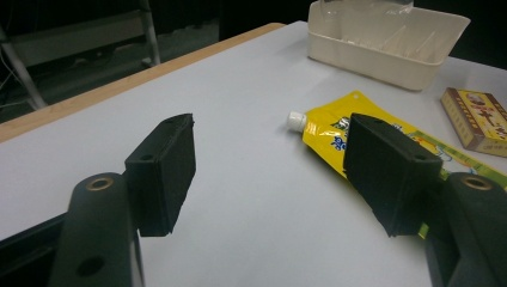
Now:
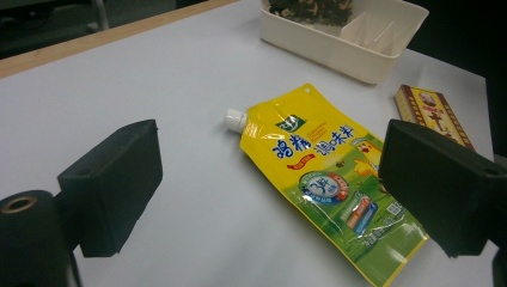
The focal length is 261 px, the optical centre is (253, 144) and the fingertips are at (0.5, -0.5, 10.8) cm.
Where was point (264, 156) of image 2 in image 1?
[324, 148]
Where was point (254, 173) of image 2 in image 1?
[316, 163]
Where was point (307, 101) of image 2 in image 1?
[357, 105]
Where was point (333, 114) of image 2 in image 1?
[381, 115]
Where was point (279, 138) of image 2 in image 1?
[335, 134]
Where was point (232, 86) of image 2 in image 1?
[288, 96]
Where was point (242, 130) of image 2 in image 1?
[303, 129]
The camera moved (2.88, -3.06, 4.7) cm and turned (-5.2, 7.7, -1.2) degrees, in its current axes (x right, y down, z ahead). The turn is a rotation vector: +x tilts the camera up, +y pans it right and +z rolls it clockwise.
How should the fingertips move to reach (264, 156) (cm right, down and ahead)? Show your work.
In image 1: (324, 148)
Lens distortion: small
Without the rotation = (324, 148) rotated by (5.2, -7.7, 1.2) degrees = (288, 126)
Disparity in y = 126 - 156 = -30 px
Pixels from centre = 126 - 144 = -18 px
Depth = (focal length × move down - pixels from centre × move ahead) / disparity = (261 × (-3.06) - (-18) × 4.7) / (-30) = (-798.66 - (-84.6)) / (-30) = -714.06 / (-30) = 23.8 cm
Right of the camera = (x - centre x) × depth / focal length = (264 - 253) × 23.8 / 261 = 1.0 cm
Down from the camera = (y - centre y) × depth / focal length = (156 - 144) × 23.8 / 261 = 1.1 cm
Offset = (right, down, depth) - fingertips = (1.0, 1.1, 23.8) - (0.5, -0.5, 10.8) = (0.5, 1.6, 13.0) cm
Between the fingers? no
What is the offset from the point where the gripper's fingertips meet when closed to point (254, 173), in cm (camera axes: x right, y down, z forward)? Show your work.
In image 1: (316, 163)
Lens distortion: small
Without the rotation = (316, 163) rotated by (5.2, -7.7, 1.2) degrees = (280, 140)
Disparity in y = 140 - 173 = -33 px
Pixels from centre = 140 - 144 = -4 px
Depth = (focal length × move down - pixels from centre × move ahead) / disparity = (261 × (-3.06) - (-4) × 4.7) / (-33) = (-798.66 - (-18.8)) / (-33) = -779.86 / (-33) = 23.6 cm
Right of the camera = (x - centre x) × depth / focal length = (254 - 253) × 23.6 / 261 = 0.1 cm
Down from the camera = (y - centre y) × depth / focal length = (173 - 144) × 23.6 / 261 = 2.6 cm
Offset = (right, down, depth) - fingertips = (0.1, 2.6, 23.6) - (0.5, -0.5, 10.8) = (-0.4, 3.1, 12.8) cm
Between the fingers? no
